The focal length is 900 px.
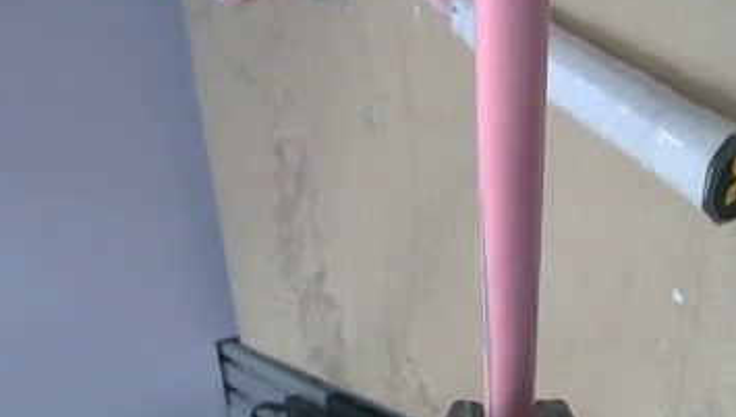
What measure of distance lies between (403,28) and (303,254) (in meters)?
0.230

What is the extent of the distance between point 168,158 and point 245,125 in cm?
16.4

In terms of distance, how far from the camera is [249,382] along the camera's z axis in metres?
0.826

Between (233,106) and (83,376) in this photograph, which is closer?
(233,106)

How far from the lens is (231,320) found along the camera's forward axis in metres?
0.894

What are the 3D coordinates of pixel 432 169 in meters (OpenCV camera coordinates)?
(0.034, -0.019, 0.468)

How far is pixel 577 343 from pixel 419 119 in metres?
0.153

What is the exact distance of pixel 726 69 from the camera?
281 mm

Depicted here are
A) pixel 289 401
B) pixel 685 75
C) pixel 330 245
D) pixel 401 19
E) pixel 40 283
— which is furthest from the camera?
pixel 40 283

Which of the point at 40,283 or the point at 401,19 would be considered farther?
the point at 40,283

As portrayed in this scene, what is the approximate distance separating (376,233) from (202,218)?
369mm

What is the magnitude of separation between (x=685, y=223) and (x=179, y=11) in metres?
0.649

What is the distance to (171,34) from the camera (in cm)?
86.4

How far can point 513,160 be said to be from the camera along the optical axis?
89 millimetres

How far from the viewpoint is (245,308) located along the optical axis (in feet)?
2.665

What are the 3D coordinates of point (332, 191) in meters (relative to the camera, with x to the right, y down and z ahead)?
(-0.020, -0.009, 0.593)

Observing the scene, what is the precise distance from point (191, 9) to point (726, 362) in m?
0.612

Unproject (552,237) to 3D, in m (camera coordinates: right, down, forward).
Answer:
(0.079, 0.012, 0.380)

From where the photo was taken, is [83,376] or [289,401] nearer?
[289,401]

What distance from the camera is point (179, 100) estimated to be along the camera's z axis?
0.868 metres

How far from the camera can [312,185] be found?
626 mm

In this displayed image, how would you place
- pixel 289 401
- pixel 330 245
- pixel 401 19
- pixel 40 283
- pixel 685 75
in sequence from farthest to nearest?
pixel 40 283 > pixel 289 401 > pixel 330 245 > pixel 401 19 > pixel 685 75

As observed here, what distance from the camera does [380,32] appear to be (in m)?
0.500
